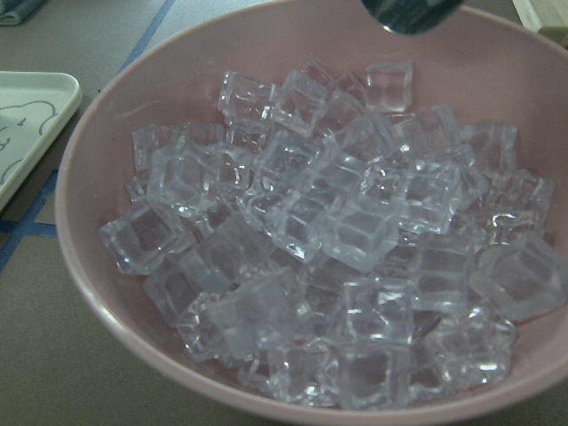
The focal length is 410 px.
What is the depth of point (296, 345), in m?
0.140
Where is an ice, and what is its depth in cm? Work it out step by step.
Location: (389, 79)
Opposite edges: (389, 61), (389, 111)
Size in pixels = 111 - 61 = 50 px
Real size ~ 2.6 cm
Depth = focal length * real size / size in pixels = 410 * 2.6 / 50 = 21.3 cm
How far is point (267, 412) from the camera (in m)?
0.092
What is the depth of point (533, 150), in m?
0.183
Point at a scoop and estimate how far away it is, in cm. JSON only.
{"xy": [419, 19], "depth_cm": 15.9}
